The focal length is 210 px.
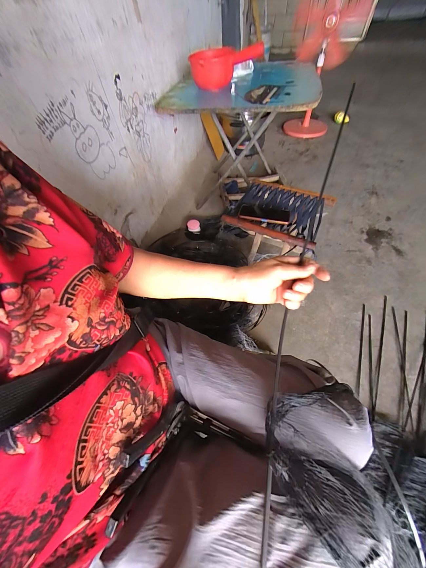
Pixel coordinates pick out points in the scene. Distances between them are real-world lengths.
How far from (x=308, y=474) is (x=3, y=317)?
0.326 meters

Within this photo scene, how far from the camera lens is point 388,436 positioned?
56.2cm

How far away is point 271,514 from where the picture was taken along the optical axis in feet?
0.773

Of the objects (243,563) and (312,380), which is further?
(312,380)

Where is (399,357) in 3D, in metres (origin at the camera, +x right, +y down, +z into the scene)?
(0.598, 0.236, 0.680)

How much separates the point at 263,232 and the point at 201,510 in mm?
615

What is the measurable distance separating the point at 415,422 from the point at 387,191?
115.1 cm

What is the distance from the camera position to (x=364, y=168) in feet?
4.322

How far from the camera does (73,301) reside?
0.185m

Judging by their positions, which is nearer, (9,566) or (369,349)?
(9,566)

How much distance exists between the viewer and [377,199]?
3.736 ft

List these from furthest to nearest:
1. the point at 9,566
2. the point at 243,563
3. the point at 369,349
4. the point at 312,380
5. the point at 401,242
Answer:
the point at 401,242
the point at 369,349
the point at 312,380
the point at 243,563
the point at 9,566

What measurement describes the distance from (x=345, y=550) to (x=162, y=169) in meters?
1.122

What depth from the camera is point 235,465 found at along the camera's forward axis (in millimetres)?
285

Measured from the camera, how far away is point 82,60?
50.8 cm

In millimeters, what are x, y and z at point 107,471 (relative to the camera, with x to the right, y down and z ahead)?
(-111, 197, 224)

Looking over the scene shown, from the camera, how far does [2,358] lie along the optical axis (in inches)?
5.65

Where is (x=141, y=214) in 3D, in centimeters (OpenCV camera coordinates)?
(-28.0, -27.3, 83.3)

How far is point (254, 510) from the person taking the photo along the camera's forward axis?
0.790ft

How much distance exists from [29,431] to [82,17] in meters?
0.815

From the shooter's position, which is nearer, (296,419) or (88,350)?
(88,350)

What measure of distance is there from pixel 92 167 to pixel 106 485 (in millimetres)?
677

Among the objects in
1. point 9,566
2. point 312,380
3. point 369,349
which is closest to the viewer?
point 9,566
